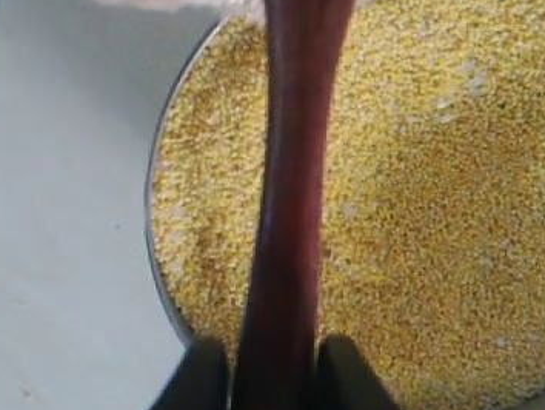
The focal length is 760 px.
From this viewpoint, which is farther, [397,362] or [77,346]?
[77,346]

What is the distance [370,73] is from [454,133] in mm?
34

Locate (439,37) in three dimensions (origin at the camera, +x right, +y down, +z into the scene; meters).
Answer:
(0.046, -0.046, 0.207)

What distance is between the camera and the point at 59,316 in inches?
11.08

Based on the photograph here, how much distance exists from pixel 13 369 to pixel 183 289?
10.4 cm

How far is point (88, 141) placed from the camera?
265 mm

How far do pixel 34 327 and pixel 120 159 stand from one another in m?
0.07

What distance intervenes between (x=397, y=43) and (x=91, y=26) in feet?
0.35

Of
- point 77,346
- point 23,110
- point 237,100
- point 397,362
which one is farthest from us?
point 77,346

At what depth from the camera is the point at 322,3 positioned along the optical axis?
99 millimetres

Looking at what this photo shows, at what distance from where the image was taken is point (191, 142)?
204mm

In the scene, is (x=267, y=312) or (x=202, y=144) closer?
(x=267, y=312)

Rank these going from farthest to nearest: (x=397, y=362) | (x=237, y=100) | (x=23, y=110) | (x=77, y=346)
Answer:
1. (x=77, y=346)
2. (x=23, y=110)
3. (x=397, y=362)
4. (x=237, y=100)

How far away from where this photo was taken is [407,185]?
0.23 metres

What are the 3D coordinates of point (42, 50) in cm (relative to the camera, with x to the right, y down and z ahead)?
(-7.7, -5.2, 25.6)

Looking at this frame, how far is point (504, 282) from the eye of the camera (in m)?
0.23

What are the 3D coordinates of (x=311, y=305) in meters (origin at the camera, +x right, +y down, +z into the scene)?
(0.005, 0.014, 0.105)

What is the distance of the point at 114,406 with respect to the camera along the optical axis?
293mm

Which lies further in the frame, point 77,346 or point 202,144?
point 77,346

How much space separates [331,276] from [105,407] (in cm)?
11.9

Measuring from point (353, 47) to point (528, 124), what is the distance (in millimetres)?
57

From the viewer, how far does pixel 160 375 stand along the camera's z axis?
291 millimetres

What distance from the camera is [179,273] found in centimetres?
21.8
